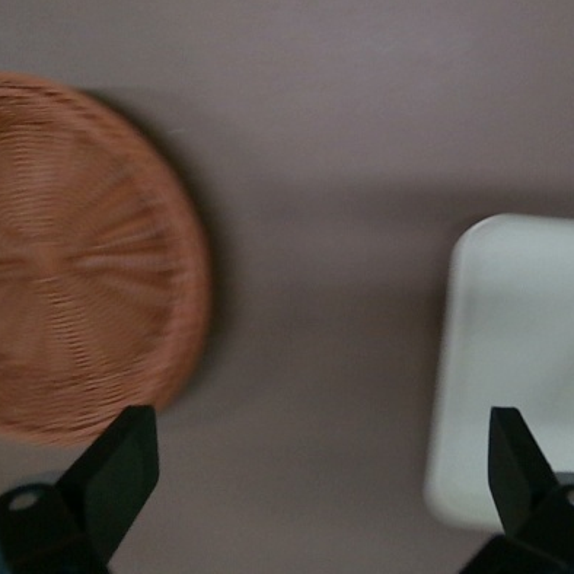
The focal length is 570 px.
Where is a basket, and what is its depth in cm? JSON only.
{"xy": [38, 254], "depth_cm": 47.1}
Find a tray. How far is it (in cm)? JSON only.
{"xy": [526, 354], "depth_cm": 44.9}
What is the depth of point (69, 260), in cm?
46.9
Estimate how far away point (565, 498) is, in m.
0.103
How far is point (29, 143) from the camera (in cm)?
45.2
